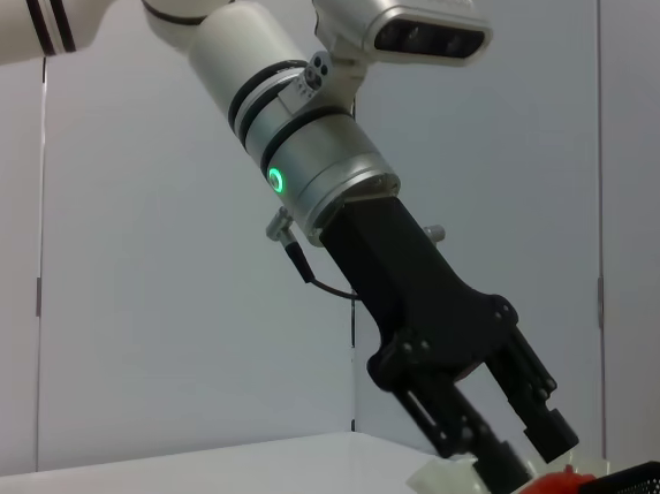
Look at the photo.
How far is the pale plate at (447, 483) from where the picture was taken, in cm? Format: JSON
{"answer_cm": 55.6}

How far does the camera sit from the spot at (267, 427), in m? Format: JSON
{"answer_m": 0.915}

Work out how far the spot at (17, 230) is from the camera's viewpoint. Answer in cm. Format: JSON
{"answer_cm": 79.5}

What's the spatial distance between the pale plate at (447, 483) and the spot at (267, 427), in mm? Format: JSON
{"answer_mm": 402}

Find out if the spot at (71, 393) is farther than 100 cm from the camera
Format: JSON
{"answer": false}

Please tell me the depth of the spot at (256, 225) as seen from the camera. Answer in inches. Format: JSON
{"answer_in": 36.3}

